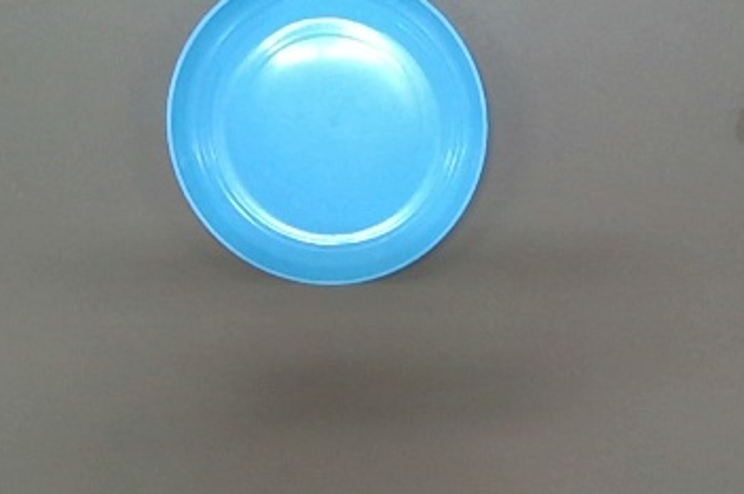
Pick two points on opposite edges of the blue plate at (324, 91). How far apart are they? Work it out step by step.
Physical size: about 19.7 cm
Edge pixels: (168, 124), (487, 124)
Size in pixels = 487 - 168 = 319 px
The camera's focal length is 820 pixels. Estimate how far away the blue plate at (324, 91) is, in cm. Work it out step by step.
Depth = focal length * physical size / size in pixels = 820 * 19.7 / 319 = 50.6 cm
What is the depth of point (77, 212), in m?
0.533
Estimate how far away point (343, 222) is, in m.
0.535
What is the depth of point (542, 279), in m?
0.556
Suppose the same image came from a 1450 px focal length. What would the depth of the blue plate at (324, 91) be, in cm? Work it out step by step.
Depth = focal length * physical size / size in pixels = 1450 * 19.7 / 319 = 89.5 cm
